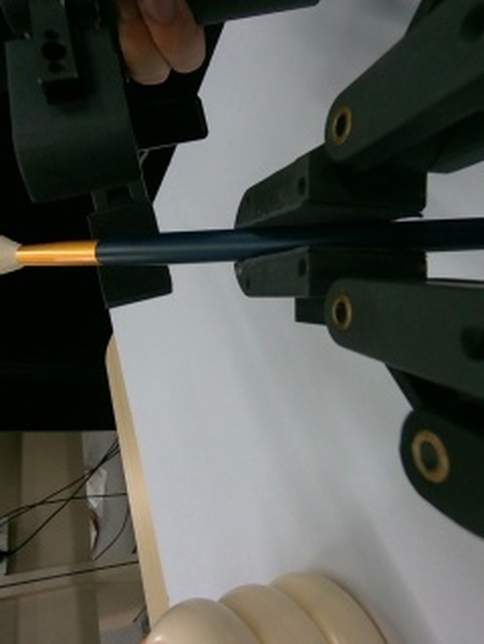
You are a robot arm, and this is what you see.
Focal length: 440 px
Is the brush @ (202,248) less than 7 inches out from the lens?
Yes
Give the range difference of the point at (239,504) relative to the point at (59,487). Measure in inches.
-49.4
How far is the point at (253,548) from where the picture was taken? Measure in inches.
12.7
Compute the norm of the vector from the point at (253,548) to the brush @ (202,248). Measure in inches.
11.4
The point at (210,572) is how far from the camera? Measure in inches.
14.3
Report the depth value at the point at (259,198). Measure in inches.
3.5
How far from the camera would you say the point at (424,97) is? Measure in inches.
1.9
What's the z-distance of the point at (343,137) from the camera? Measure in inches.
2.6
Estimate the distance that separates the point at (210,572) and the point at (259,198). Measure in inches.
13.9
